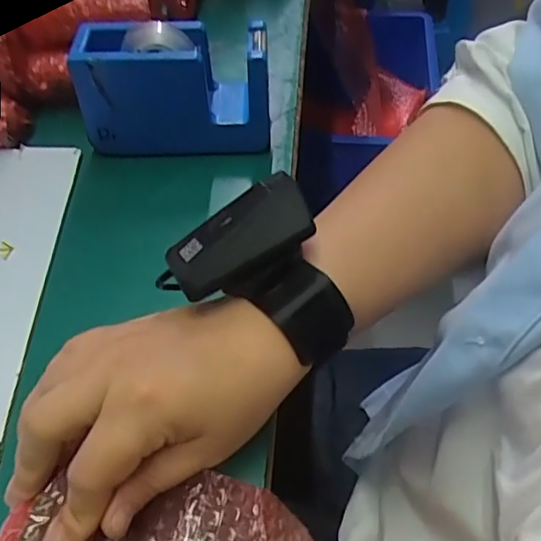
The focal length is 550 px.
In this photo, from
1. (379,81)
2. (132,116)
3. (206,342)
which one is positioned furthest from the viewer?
(379,81)

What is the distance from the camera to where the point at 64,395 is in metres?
0.228

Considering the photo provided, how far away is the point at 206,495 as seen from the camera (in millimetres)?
264

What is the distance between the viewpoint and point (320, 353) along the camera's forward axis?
0.269 metres

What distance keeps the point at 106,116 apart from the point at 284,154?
129 mm

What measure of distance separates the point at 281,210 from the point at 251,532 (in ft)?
0.500

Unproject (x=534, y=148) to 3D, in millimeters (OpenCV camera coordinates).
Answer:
(140, -65, 291)

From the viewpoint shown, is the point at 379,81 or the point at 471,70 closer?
the point at 471,70

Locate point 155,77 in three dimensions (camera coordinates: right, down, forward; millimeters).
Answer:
(-75, -126, 359)

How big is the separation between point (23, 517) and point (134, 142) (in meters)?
0.253

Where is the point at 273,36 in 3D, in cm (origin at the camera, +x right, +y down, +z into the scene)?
(0.3, -21.1, 49.4)

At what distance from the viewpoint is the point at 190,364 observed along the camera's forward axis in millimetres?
235

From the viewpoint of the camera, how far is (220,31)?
544 millimetres

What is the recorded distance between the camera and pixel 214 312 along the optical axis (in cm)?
26.4

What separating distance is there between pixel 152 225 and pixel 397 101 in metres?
0.794

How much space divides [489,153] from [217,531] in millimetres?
238

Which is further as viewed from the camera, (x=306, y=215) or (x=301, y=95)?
(x=301, y=95)

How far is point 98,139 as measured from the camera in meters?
0.393

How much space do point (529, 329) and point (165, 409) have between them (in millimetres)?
140

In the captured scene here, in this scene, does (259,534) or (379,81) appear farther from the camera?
(379,81)

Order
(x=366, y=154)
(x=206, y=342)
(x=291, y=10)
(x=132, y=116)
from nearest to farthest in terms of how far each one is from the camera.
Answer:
(x=206, y=342)
(x=132, y=116)
(x=291, y=10)
(x=366, y=154)

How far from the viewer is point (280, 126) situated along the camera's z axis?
42.7 centimetres

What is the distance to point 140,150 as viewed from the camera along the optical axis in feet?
1.308
